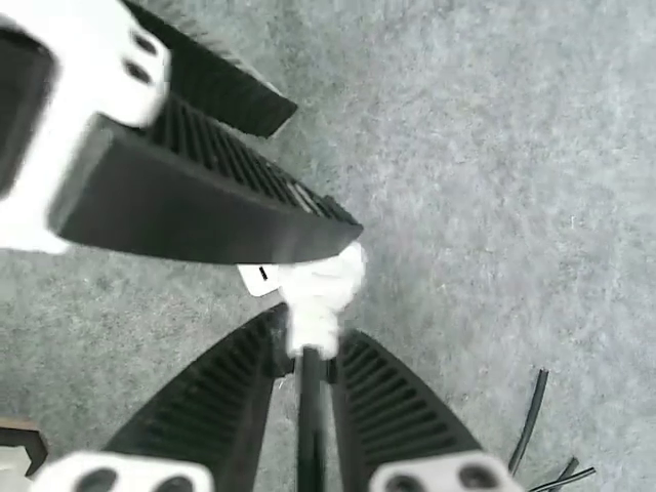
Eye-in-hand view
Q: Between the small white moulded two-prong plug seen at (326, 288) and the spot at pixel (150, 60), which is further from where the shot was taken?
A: small white moulded two-prong plug seen at (326, 288)
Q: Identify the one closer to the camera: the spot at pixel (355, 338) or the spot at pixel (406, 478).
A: spot at pixel (406, 478)
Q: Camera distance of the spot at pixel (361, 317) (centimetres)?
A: 25.2
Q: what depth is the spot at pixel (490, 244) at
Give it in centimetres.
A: 26.9
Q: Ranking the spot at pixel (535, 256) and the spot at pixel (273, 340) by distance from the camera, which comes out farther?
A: spot at pixel (535, 256)
